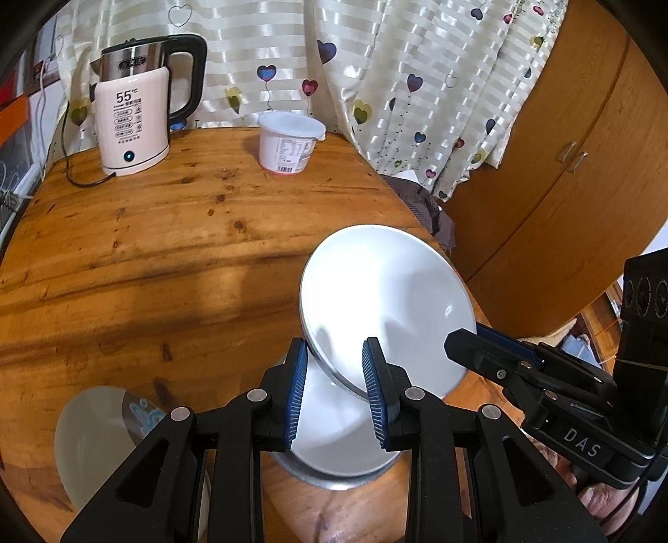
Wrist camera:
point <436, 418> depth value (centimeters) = 6.4
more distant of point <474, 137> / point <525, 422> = point <474, 137>
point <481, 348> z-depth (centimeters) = 11.3
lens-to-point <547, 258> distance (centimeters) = 67.3
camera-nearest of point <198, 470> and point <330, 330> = point <198, 470>
